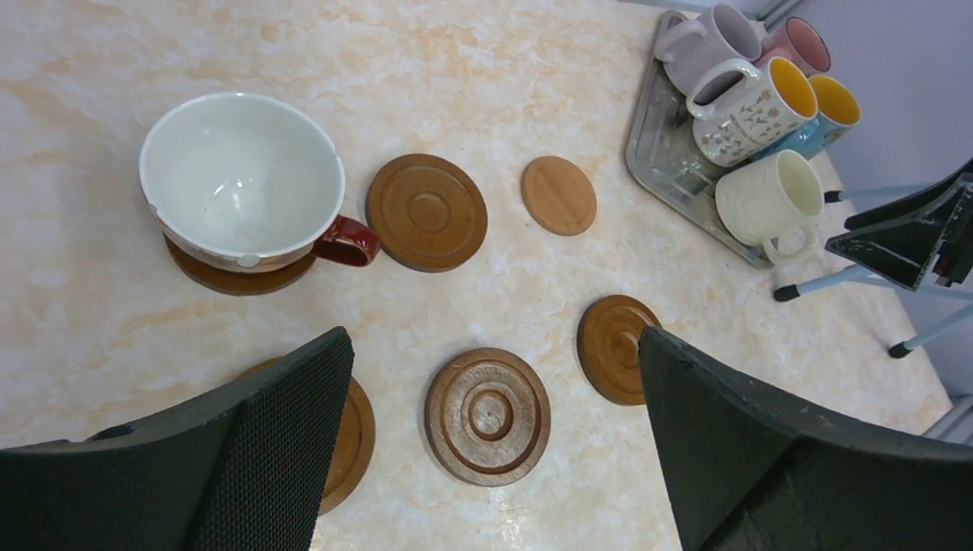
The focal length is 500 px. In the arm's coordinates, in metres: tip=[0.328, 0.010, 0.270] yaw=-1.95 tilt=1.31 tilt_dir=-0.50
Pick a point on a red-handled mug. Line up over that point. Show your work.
Red-handled mug: pixel (241, 173)
Going straight down, the gripper lands at: (358, 427)
Offset right in the image: about -0.107 m
Offset up in the image: about 0.165 m
Image right, in the arm's axes = (cos(yaw), sin(yaw)) = (cos(-1.95), sin(-1.95)) = (-0.370, -0.929)
Image up, in the arm's axes = (-sin(yaw), cos(yaw)) = (0.929, -0.370)
Move = offset right * image right + offset up * image up = -0.107 * (-0.370, -0.929) + 0.165 * (0.929, -0.370) = (0.193, 0.038) m
New position = tip + move = (0.328, 0.010) + (0.193, 0.038) = (0.521, 0.048) m
Distance to move = sqrt(0.193^2 + 0.038^2) = 0.197 m
Lined up to begin with (within 0.02 m)? 0.197 >= 0.02, so no
